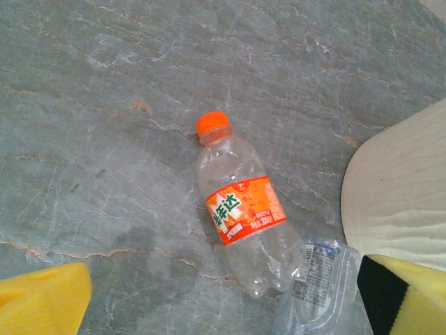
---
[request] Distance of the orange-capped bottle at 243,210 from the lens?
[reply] about 0.207 m
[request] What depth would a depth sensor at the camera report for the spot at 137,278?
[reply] about 0.223 m
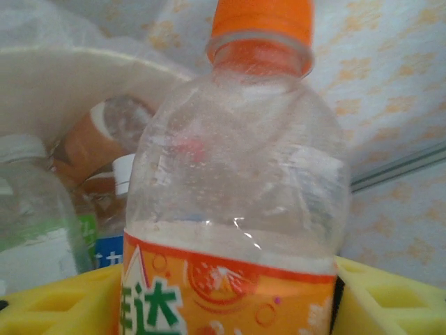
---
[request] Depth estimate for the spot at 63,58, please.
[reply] about 0.150 m
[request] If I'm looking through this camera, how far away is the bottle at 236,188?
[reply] about 0.069 m
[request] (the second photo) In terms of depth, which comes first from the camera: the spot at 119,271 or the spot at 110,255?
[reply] the spot at 119,271
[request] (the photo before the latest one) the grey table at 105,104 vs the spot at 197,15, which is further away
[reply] the spot at 197,15
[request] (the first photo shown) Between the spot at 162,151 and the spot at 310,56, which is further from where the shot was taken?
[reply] the spot at 310,56
